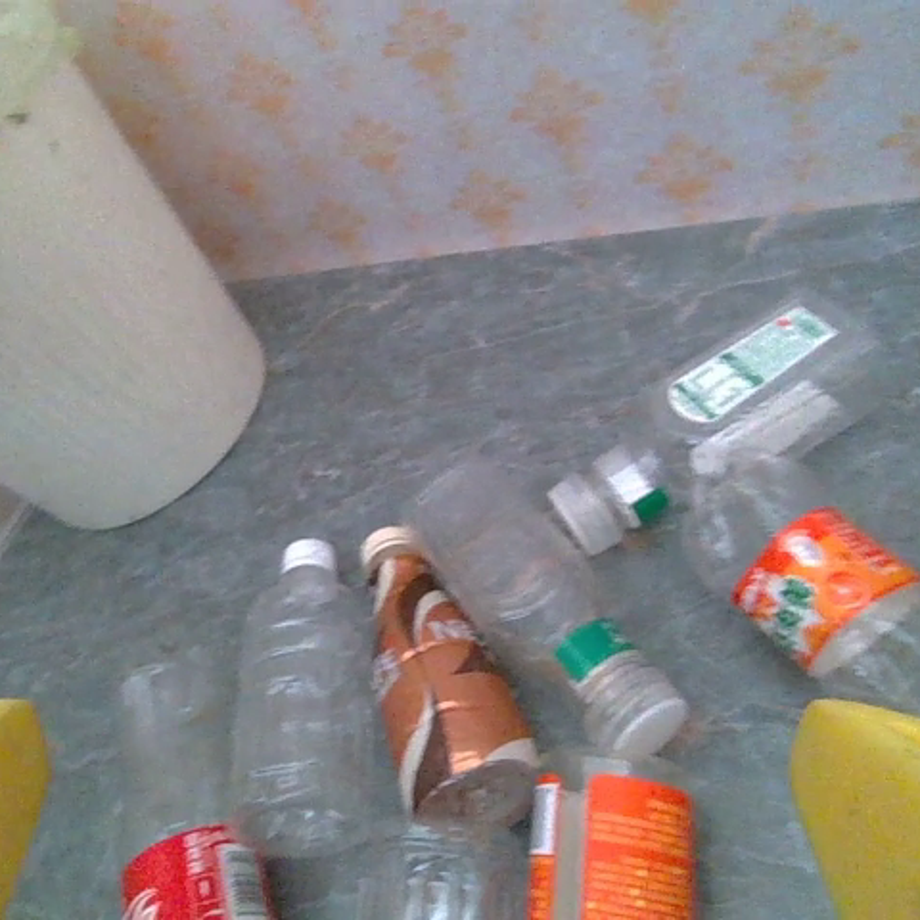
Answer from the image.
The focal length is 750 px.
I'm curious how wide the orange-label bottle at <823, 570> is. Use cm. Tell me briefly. The real-world width of the orange-label bottle at <823, 570> is close to 5.3 centimeters.
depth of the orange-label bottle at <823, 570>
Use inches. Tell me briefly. From the lens, the orange-label bottle at <823, 570> is about 11.1 inches away.
